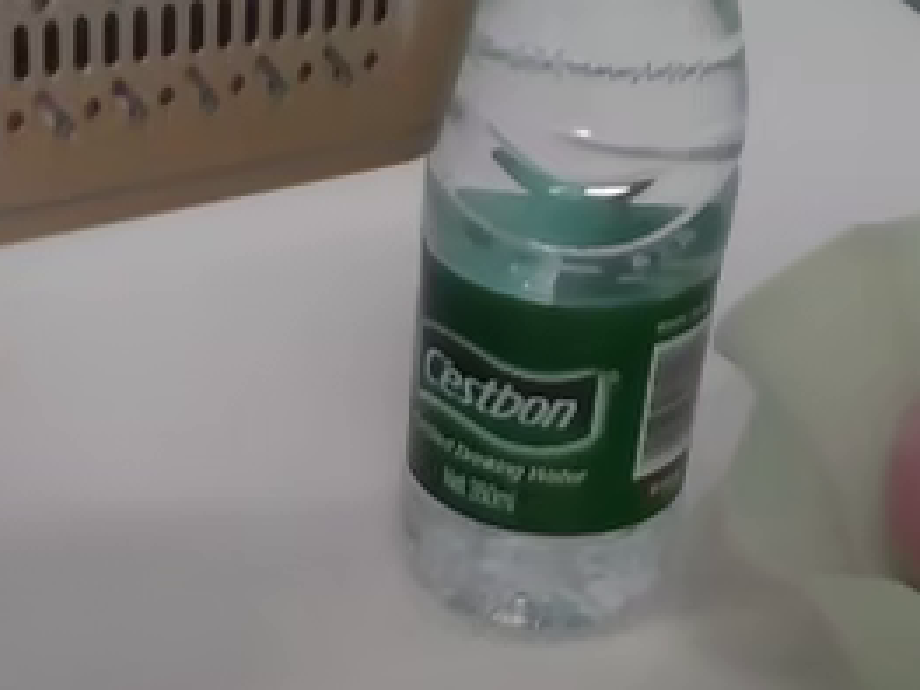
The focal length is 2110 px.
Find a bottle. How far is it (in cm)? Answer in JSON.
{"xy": [592, 141], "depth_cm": 38.8}
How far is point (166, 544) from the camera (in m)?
0.482
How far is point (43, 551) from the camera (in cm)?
47.9
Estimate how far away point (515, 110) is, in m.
0.391
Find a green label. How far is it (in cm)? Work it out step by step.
Location: (554, 415)
Endpoints: (417, 390), (693, 414)
Apparent span = √((693 − 417)² + (414 − 390)²) = 277 px
Real span ≈ 5.5 cm
Distance from the camera = focal length × real span ÷ apparent span = 2110 × 5.5 ÷ 277 = 41.9 cm
